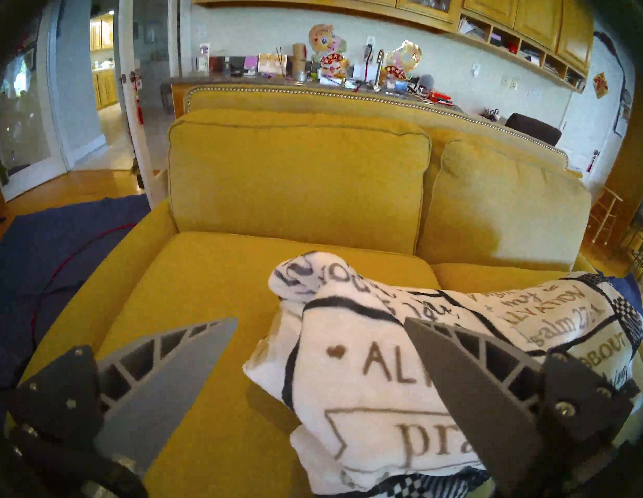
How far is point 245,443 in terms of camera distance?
24.6cm

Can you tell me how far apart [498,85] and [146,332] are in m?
2.743

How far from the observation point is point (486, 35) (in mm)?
1388

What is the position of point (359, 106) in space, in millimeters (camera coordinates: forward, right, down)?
(707, 111, -413)

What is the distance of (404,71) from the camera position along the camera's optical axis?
1.796 metres

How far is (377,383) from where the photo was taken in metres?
0.181

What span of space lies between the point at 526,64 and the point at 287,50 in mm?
1854

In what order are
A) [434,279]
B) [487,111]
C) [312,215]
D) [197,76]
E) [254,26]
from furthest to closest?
[487,111]
[254,26]
[197,76]
[312,215]
[434,279]

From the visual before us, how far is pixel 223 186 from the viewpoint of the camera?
575mm

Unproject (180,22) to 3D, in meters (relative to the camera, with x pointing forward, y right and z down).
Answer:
(1.486, -1.038, -1.678)

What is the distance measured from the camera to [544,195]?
61.3 cm

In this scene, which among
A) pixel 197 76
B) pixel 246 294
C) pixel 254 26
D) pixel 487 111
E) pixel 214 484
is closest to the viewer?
pixel 214 484

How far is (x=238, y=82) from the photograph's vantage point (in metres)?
1.274

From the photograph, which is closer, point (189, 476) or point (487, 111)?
point (189, 476)

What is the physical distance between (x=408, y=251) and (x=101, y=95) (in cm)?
641.9

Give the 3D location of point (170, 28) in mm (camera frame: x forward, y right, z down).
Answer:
(1445, -1083, -1596)

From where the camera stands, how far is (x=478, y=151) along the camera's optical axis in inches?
23.67

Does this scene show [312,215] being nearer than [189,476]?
No

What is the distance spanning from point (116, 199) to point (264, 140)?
198.7 cm

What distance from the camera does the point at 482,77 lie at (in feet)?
5.869

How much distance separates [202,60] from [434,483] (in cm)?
212.5

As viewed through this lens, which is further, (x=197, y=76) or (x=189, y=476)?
(x=197, y=76)

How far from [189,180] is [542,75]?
277.6cm
